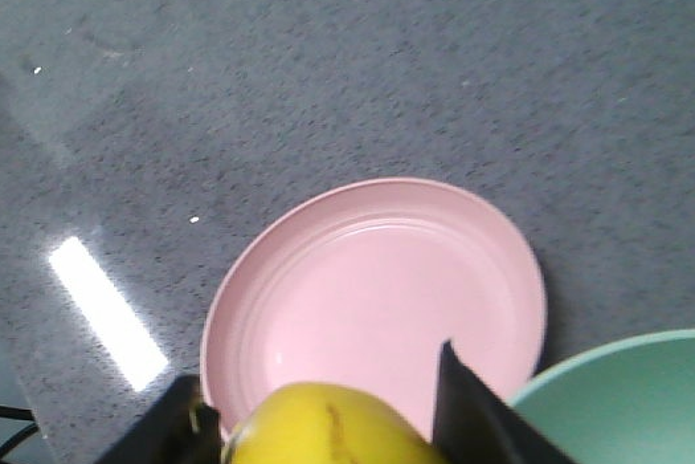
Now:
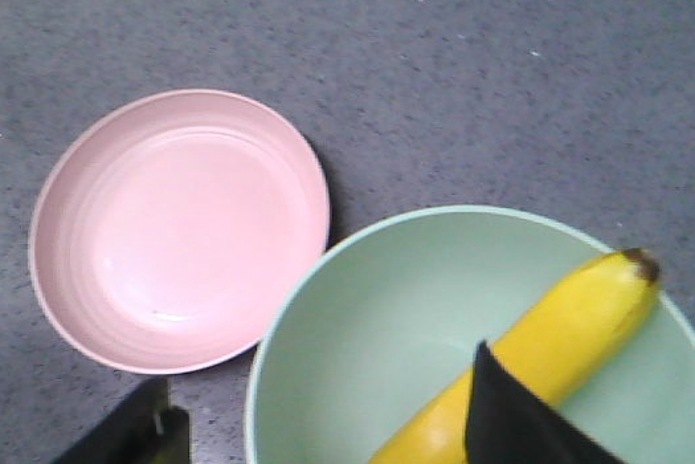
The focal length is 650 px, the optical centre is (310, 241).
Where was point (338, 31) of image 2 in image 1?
[576, 126]
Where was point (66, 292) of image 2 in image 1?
[232, 379]
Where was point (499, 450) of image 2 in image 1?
on the gripper
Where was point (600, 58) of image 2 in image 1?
out of view
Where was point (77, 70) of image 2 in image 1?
[286, 158]
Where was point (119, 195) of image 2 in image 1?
[304, 283]
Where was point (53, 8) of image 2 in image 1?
[276, 101]
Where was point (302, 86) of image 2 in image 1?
[525, 183]
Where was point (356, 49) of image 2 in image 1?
[598, 146]
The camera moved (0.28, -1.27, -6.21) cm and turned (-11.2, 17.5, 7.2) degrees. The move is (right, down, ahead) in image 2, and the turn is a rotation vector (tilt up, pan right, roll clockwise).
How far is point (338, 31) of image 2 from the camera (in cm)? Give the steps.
Match in image 1: (576, 126)
Lens distortion: small
Corrected for the turn = (576, 126) rotated by (11.2, -17.5, -7.2) degrees = (349, -19)
Shift in y = -19 − 31 = -50 px
Pixels from centre = -19 − 241 = -260 px
Depth = (focal length × move down − pixels from centre × move ahead) / shift = (650 × (-1.27) − (-260) × (-6.21)) / (-50) = (-825.5 − 1614.6) / (-50) = -2440.1 / (-50) = 48.8 cm
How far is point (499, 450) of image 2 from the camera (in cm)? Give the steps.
Match in image 1: it moves with the camera, so can't triangulate
Estimated depth ≈ 9.7 cm
